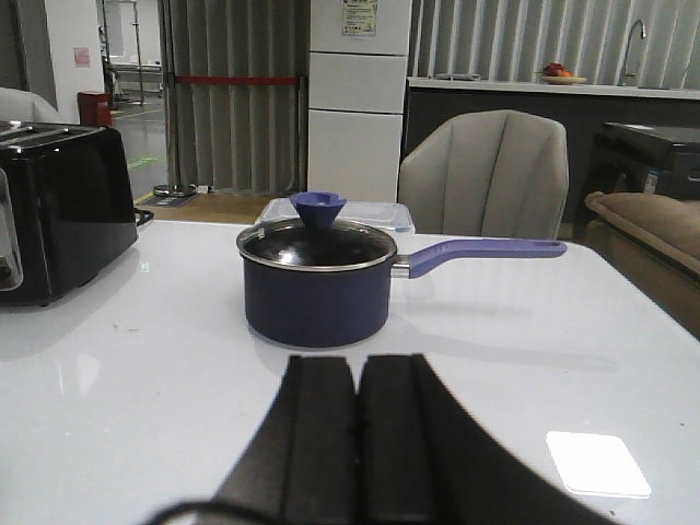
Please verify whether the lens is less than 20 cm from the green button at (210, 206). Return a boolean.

I can't spot any green button.

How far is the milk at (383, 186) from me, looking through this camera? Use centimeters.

No milk in view, so I can't say.

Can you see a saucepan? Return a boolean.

true

